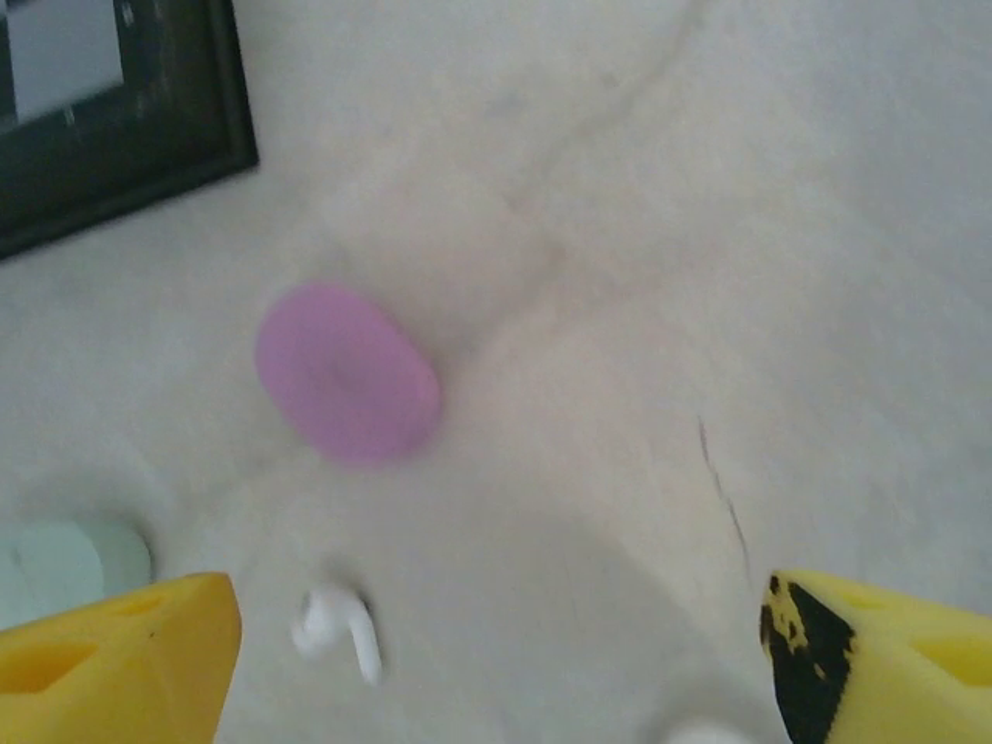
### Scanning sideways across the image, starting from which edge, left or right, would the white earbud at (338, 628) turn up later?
right

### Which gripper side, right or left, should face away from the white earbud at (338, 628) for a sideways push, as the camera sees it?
right

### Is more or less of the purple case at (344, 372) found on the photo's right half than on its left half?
less

